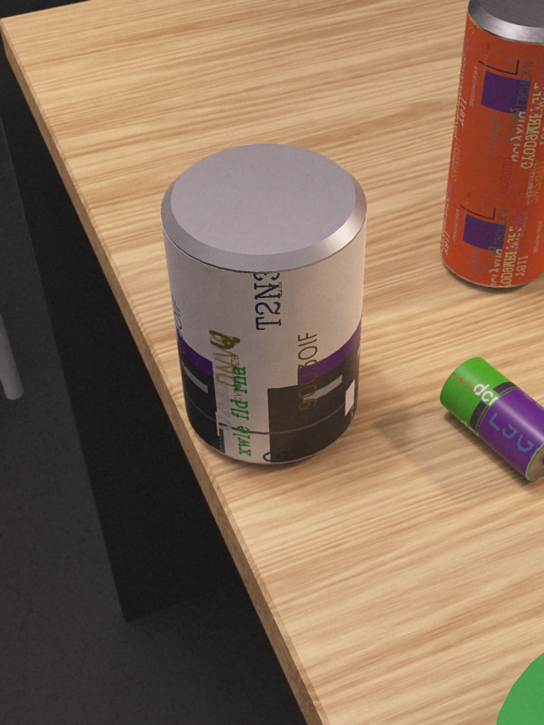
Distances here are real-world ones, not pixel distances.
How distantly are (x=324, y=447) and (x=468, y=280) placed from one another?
0.126 m

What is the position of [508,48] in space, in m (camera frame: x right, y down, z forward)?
(0.093, -0.123, 0.403)

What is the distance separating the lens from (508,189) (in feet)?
1.468

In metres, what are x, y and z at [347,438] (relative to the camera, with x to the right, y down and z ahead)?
(0.032, 0.032, 0.430)

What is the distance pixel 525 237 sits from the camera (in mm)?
467

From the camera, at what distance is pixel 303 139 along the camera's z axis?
0.587 meters

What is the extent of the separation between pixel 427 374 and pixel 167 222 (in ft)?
0.495

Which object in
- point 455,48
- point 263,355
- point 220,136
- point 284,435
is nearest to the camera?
point 263,355

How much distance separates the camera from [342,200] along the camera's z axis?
364 mm

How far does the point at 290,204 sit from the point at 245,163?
0.031 metres

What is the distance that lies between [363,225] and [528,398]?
0.106 m

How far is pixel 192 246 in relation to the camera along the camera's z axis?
13.81 inches

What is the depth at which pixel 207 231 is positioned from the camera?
0.353m

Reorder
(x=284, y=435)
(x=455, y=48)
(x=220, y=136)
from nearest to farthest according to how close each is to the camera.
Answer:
(x=284, y=435)
(x=220, y=136)
(x=455, y=48)

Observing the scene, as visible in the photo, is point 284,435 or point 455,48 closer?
point 284,435

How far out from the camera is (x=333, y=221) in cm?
35.5

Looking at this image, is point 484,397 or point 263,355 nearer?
point 263,355

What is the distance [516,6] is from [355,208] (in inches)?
4.79

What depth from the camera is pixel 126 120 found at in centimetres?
60.5

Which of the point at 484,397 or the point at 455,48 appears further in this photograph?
the point at 455,48

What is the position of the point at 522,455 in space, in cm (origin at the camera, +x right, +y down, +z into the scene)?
(9.7, 3.6, 39.8)

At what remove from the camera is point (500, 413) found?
40.6 centimetres

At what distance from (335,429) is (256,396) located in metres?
0.046
